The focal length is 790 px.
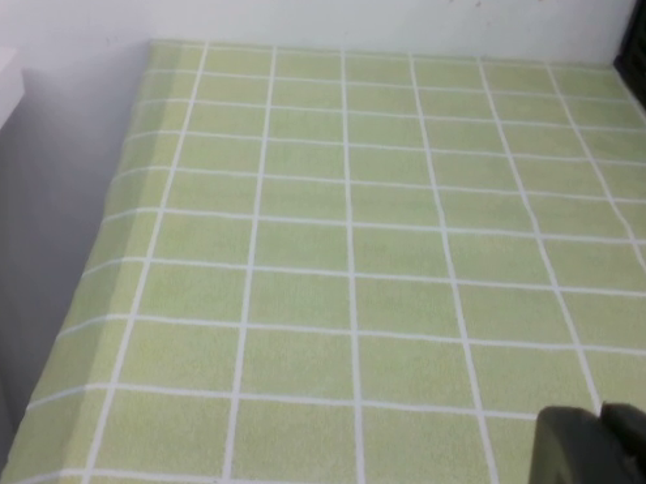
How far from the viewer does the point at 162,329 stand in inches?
13.26

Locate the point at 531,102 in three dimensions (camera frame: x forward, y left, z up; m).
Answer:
(0.552, -0.142, 0.095)

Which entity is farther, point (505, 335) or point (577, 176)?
point (577, 176)

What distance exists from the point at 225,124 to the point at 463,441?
270 millimetres

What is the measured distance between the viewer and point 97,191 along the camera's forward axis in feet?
2.177

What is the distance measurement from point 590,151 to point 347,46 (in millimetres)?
199

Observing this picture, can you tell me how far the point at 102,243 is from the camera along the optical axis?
39.4 centimetres

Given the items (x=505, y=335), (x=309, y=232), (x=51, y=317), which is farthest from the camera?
(x=51, y=317)

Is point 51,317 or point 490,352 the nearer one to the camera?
point 490,352

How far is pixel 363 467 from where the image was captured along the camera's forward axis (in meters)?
0.287

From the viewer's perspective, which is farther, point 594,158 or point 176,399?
point 594,158

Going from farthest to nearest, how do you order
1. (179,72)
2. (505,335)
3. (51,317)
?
(51,317) → (179,72) → (505,335)

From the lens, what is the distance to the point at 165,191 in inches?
16.82

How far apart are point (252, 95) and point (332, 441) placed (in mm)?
295

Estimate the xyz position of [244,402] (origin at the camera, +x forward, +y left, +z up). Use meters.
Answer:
(0.307, 0.030, -0.063)

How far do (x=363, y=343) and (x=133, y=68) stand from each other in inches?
13.85

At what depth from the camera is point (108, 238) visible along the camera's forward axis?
15.55 inches

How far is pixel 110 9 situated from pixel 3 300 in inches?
12.29

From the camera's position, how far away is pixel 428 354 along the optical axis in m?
0.339

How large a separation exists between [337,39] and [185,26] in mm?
112

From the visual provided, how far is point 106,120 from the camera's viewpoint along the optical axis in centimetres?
62.5

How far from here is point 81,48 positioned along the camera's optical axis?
590 millimetres

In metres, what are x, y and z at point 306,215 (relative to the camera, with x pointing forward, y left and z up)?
(0.418, 0.009, 0.014)
